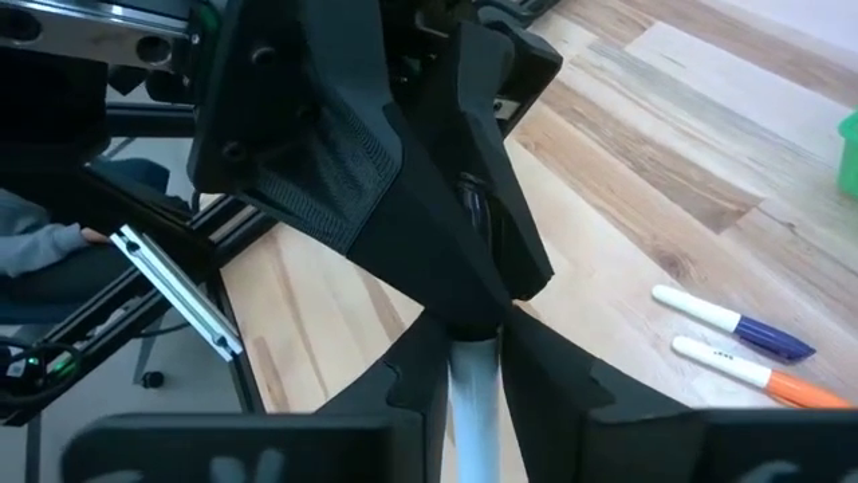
Query: fingertips to the left of the dark blue cap at column 771, row 340? True or false?
Result: true
Query: Robot gripper question: is the orange cap at column 801, row 391 more than 18 centimetres from the fingertips in a straight line? True or false?
Result: true
Query: Does forward motion of 20 centimetres put the gripper's fingertips on the far side of the point level with the dark blue cap at column 771, row 340? True or false?
Result: true
